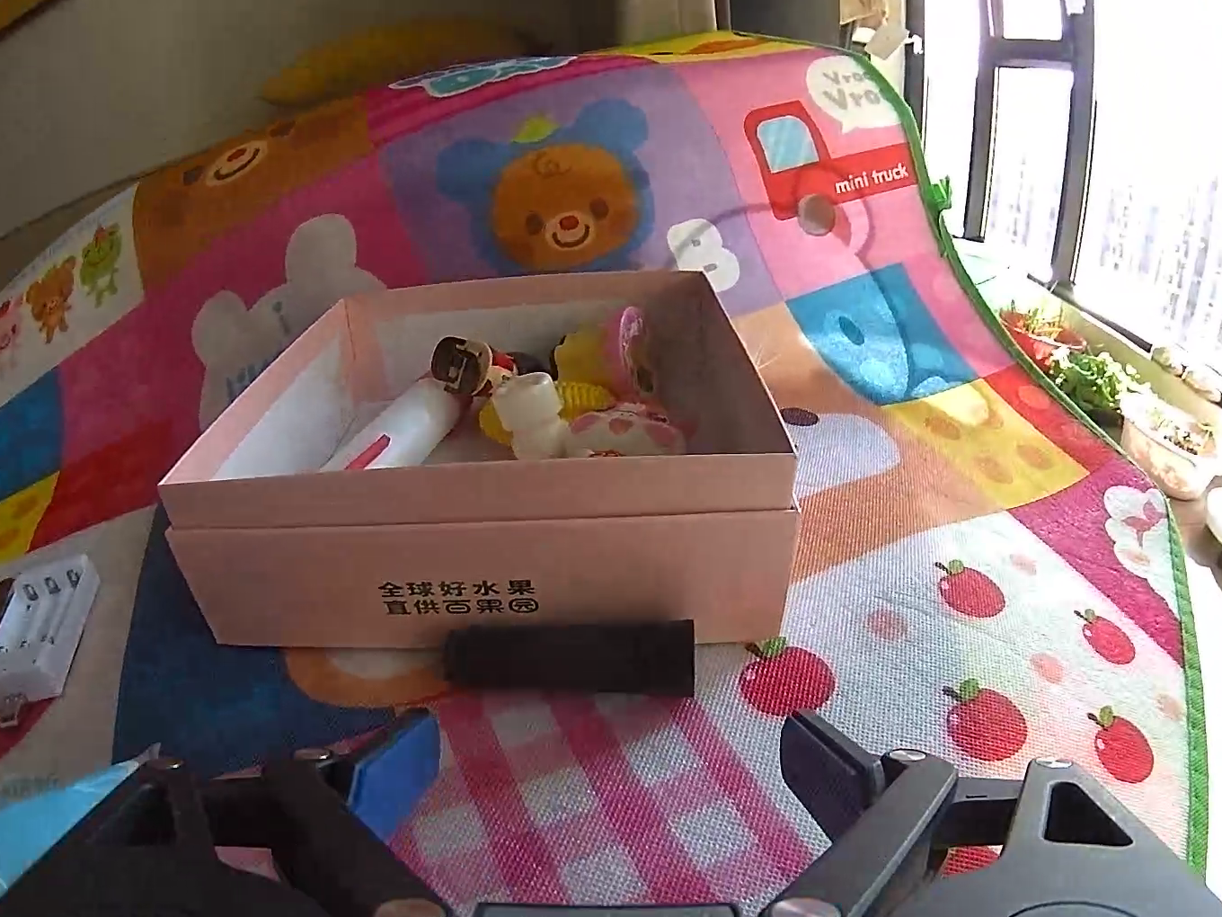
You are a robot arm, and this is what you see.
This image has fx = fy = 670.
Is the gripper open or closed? It's open.
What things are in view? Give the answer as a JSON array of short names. ["pink box", "small toys", "black cylinder", "colourful patterned mat", "white plastic device", "potted plants", "window", "gripper jaws"]
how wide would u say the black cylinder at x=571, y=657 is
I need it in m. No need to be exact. The estimated width of the black cylinder at x=571, y=657 is 0.02 m.
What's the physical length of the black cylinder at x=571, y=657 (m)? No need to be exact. At full length, the black cylinder at x=571, y=657 measures close to 0.08 m.
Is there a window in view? Yes, on the right.
